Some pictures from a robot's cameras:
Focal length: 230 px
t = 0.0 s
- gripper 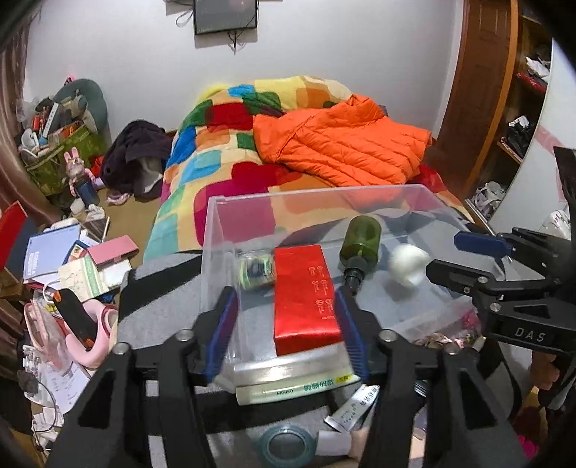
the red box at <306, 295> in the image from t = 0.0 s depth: 19.5 centimeters.
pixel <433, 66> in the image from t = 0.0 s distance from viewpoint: 137.3 centimeters.
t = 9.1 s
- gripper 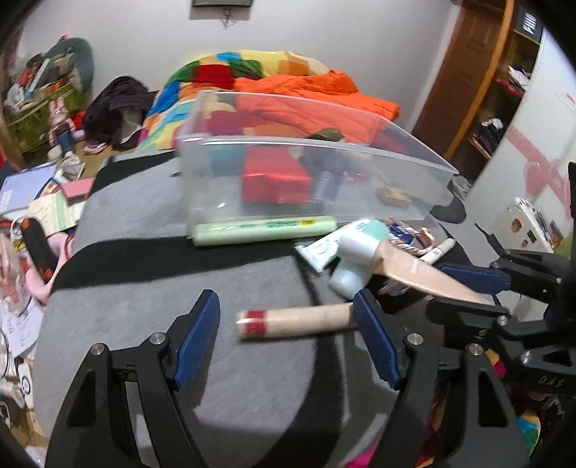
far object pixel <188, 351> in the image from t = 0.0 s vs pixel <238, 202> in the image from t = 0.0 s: Pixel <238, 202> in the image from t = 0.0 s.
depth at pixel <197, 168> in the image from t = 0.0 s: 55.9 centimeters.
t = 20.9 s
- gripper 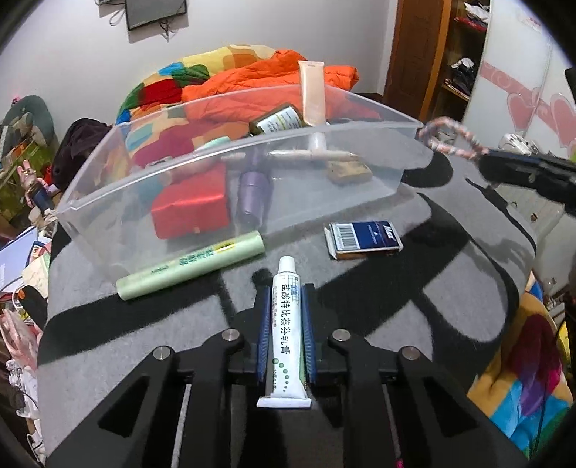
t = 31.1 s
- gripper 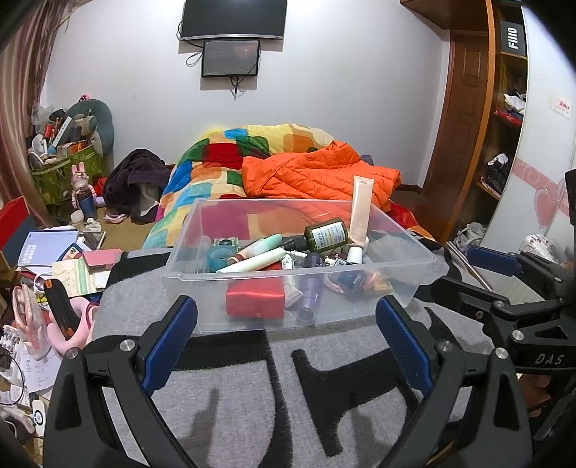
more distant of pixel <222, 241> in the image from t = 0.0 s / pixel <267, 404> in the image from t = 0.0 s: Pixel <222, 241> in the image from t = 0.0 s.
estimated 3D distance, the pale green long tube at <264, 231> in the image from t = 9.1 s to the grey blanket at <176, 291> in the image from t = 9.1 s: 7.4 centimeters.
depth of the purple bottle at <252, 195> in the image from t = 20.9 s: 13.0 centimeters.
